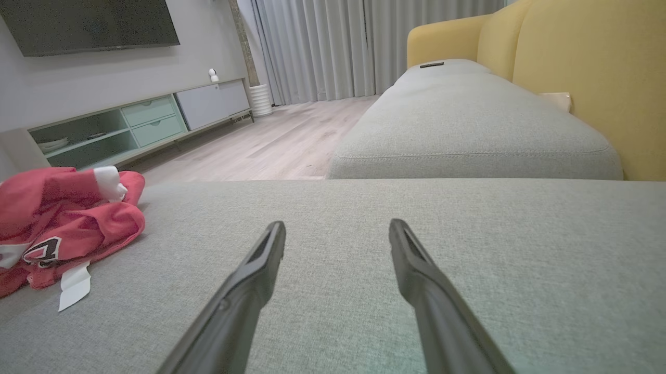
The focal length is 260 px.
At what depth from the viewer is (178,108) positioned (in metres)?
2.117

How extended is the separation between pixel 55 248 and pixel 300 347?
10.19 inches

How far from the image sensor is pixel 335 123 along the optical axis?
2.319 m

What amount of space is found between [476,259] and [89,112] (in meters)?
2.227

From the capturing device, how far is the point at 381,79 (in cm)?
336.4

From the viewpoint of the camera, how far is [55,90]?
1.615m

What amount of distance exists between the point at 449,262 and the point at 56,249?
0.344 metres

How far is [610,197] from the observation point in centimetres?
22.6

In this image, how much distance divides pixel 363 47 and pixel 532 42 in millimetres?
2704

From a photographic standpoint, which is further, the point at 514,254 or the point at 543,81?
the point at 543,81

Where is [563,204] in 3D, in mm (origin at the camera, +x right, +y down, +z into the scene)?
(204, -3, 223)

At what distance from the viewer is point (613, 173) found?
0.416 metres

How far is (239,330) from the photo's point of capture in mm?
68

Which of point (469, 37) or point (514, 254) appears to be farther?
point (469, 37)

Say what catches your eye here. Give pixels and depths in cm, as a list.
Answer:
- wood floor [270, 141]: 212.6 cm
- low cabinet [135, 125]: 182.0 cm
- wall screen [94, 24]: 171.3 cm

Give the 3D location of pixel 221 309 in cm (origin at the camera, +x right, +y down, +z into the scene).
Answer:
(-3.0, 2.8, 6.9)

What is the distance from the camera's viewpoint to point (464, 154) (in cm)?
47.6

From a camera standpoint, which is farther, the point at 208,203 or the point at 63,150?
the point at 63,150
